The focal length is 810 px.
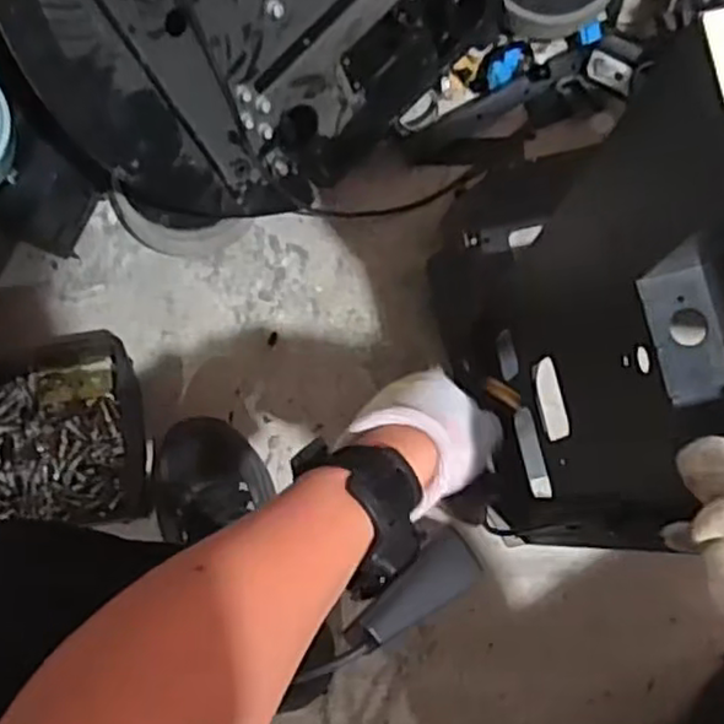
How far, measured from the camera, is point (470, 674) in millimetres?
747

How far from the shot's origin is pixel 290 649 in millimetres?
309

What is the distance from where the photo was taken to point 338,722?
2.404ft

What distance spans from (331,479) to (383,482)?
2.4cm

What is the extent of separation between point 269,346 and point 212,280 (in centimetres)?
9.6

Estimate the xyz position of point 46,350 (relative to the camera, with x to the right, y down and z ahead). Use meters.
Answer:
(-0.319, -0.011, 0.802)

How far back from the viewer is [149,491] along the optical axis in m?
0.75

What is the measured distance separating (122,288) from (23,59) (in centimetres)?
30.0

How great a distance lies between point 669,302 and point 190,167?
1.426 feet

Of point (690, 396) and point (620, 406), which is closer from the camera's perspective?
point (690, 396)

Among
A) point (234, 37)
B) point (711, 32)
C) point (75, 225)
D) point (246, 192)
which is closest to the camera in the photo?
point (711, 32)

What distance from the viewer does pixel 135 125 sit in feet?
2.14

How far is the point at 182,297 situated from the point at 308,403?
17.9 centimetres

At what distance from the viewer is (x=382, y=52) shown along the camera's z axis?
788 mm

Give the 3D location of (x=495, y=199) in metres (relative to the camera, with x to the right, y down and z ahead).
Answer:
(0.136, -0.165, 0.860)

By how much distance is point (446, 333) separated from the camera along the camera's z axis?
2.714 feet

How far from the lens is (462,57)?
90.3 centimetres

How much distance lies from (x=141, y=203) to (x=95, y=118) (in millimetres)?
157

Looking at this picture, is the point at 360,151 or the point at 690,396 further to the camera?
the point at 360,151

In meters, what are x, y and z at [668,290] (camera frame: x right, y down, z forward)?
(0.160, -0.036, 0.440)

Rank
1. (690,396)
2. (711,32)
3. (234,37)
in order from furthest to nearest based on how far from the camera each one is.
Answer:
(234,37), (690,396), (711,32)

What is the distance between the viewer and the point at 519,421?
717 millimetres

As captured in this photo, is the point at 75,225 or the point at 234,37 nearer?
the point at 234,37
